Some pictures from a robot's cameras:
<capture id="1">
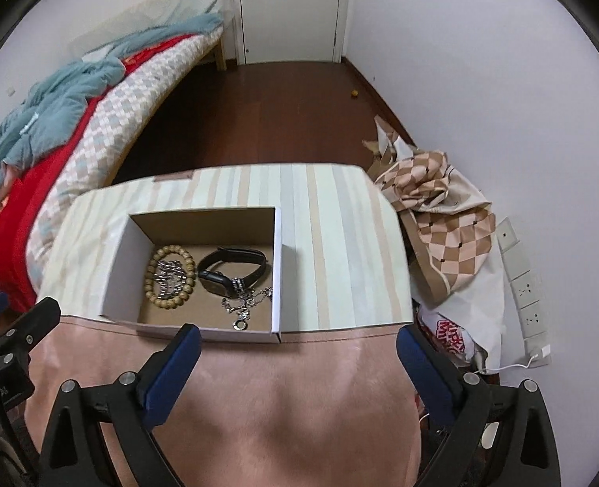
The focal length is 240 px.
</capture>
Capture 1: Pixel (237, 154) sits 1012 millimeters from the camera.
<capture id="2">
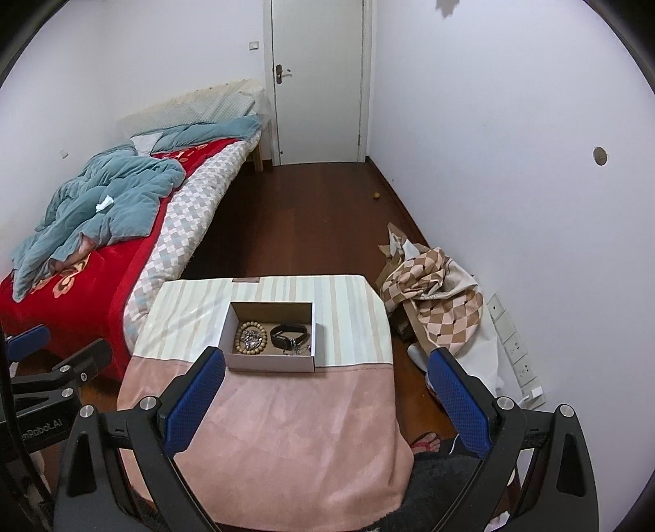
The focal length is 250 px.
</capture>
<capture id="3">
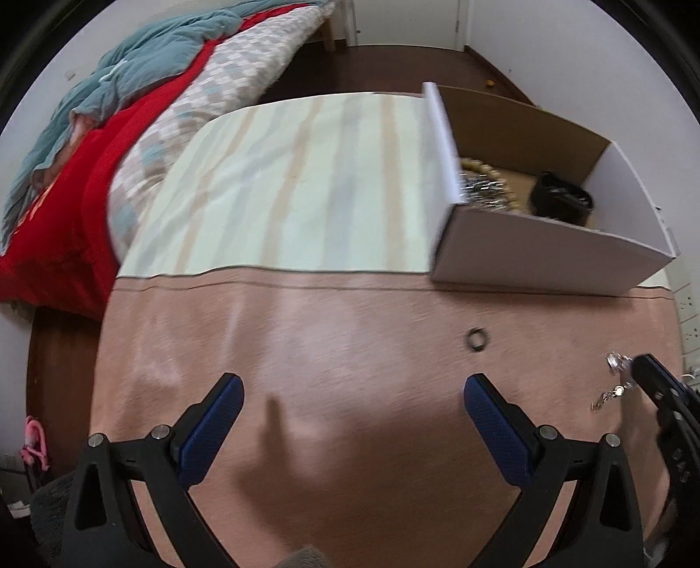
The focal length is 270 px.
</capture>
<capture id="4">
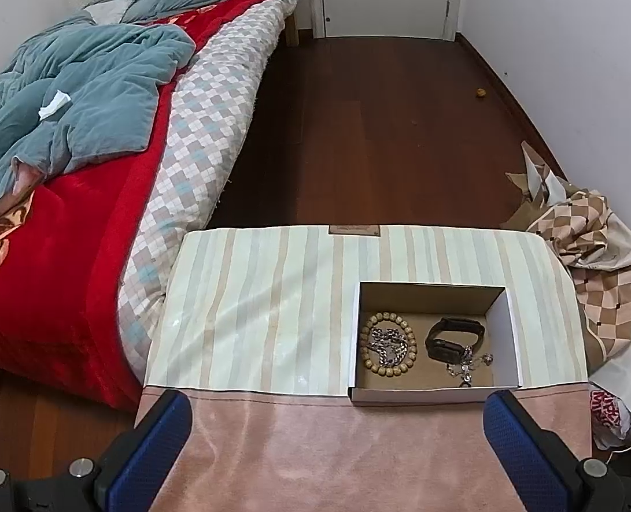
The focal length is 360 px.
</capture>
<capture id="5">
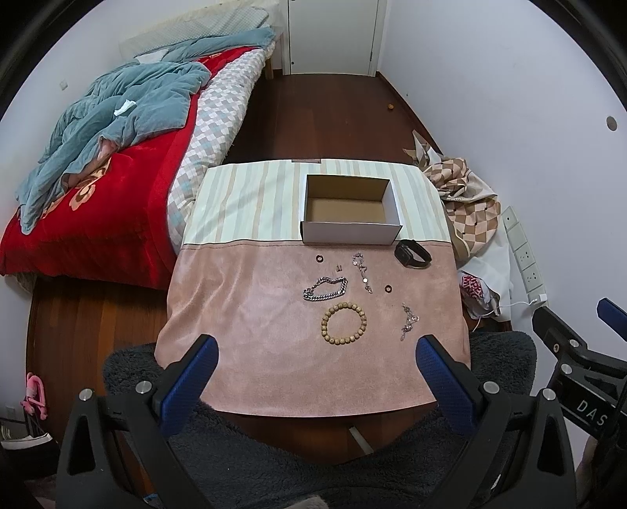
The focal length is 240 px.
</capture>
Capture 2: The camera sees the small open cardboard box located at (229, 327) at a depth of 470 millimeters.
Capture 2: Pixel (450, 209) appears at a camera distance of 1014 millimeters.
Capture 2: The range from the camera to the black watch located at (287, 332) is 509 millimeters.
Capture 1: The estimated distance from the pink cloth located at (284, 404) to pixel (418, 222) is 628 millimeters.
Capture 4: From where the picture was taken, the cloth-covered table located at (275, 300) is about 446 millimeters away.
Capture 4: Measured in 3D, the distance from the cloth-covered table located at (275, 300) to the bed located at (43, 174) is 612 millimeters.
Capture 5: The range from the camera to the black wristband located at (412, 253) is 417 millimeters.
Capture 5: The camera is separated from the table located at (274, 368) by 355 millimeters.
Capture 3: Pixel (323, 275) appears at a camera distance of 158 millimeters.
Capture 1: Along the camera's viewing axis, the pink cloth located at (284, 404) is 197 millimeters out.
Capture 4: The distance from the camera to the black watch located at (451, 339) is 396 millimeters.
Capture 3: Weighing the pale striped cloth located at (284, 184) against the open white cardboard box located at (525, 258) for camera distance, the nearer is the open white cardboard box.
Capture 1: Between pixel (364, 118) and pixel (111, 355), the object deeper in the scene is pixel (364, 118).
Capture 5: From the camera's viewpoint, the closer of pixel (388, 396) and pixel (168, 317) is pixel (388, 396).
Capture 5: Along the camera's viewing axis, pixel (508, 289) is 661 millimeters out.
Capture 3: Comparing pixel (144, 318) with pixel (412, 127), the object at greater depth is pixel (412, 127).
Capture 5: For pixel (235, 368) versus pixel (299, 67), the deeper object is pixel (299, 67).
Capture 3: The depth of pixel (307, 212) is 177 millimeters.
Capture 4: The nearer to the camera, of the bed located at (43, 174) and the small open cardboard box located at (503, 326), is the small open cardboard box.
